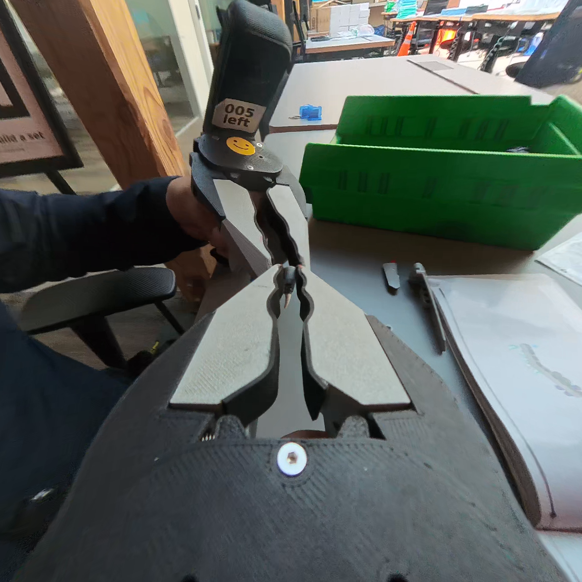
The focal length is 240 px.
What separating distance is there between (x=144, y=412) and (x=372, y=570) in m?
0.056

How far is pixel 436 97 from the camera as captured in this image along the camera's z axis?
0.353 metres

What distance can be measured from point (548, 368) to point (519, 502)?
9.7cm

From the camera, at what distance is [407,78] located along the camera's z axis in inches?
37.13

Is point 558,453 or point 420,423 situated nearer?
point 420,423

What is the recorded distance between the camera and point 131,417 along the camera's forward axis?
0.061 meters

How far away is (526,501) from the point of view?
0.138 m

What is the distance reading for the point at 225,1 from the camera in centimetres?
396.2

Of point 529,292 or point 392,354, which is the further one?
point 529,292

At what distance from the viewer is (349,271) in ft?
0.910

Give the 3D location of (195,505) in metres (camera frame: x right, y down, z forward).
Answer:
(-0.017, 0.038, 0.043)

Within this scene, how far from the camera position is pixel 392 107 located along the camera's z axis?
37.8cm

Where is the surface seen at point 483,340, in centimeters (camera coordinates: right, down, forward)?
(16.0, 4.1, 20.3)

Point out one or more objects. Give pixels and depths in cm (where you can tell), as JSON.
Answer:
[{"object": "green bin", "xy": [441, 176], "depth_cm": 24.7}, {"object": "dark-looking beam", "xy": [289, 279]}]

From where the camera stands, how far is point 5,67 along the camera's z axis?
0.416m

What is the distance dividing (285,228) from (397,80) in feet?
3.714

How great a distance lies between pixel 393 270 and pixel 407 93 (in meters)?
0.857

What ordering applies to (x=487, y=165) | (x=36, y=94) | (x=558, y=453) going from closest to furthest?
(x=558, y=453) → (x=487, y=165) → (x=36, y=94)
